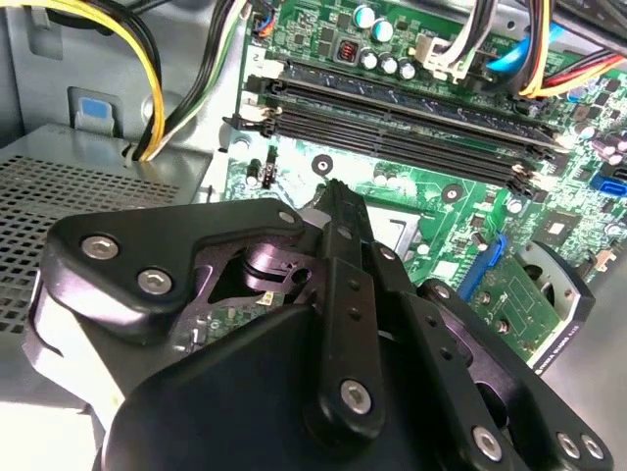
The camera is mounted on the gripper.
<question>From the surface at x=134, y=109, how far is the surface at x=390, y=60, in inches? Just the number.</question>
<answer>5</answer>
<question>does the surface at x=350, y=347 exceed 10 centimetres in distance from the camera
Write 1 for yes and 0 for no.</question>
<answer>0</answer>
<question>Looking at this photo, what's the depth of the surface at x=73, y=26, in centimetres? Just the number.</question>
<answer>18</answer>
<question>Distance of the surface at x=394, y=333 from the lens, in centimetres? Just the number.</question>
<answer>10</answer>
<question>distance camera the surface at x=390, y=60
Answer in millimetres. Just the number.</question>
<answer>168</answer>
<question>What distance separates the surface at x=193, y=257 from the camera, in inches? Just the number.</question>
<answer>3</answer>
